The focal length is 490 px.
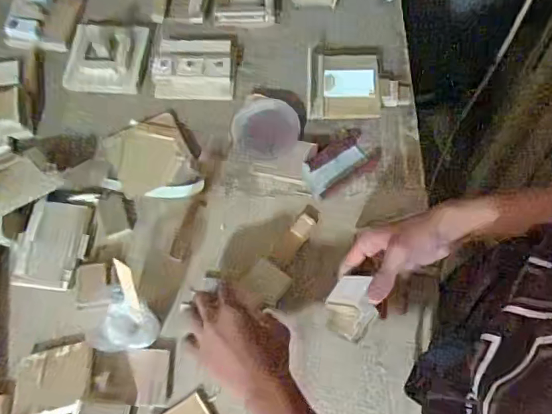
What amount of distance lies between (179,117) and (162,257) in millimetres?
221

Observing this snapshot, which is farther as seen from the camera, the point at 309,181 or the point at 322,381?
the point at 309,181

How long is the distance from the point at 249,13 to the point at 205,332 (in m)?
0.515

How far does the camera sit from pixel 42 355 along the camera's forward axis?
0.597m

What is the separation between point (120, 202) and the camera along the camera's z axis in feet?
2.270

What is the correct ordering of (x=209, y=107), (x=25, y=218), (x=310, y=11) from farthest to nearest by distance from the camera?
(x=310, y=11)
(x=209, y=107)
(x=25, y=218)

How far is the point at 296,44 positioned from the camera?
2.659 ft

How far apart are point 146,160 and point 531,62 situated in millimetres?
930

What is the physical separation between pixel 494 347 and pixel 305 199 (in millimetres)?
404

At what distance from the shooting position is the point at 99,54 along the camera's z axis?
2.460 ft

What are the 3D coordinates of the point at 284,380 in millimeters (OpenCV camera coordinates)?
(8, 170, 478)

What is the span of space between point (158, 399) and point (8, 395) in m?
0.186

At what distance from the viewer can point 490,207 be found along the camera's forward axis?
1.573 feet

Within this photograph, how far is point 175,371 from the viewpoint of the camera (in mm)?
604

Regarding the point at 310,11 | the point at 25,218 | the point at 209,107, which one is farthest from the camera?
the point at 310,11

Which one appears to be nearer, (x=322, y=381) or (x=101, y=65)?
(x=322, y=381)

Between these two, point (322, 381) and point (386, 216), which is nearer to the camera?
point (322, 381)

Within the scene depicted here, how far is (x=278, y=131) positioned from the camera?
71.5 centimetres

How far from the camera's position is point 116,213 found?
2.250 ft

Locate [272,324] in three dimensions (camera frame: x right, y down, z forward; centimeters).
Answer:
(-0.4, 13.2, 54.7)

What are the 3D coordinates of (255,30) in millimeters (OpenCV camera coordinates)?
(-33, -289, 799)

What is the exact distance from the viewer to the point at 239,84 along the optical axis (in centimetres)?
75.1

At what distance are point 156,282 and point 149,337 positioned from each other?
0.071 meters
